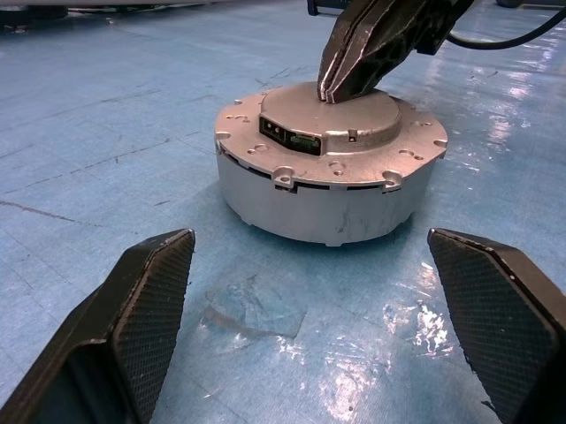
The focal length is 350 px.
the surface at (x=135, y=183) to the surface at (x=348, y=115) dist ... 109 millimeters
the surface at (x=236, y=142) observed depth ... 129 millimeters
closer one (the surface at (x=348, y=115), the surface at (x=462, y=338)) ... the surface at (x=462, y=338)
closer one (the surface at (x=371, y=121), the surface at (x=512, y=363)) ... the surface at (x=512, y=363)
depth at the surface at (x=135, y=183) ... 173 millimeters
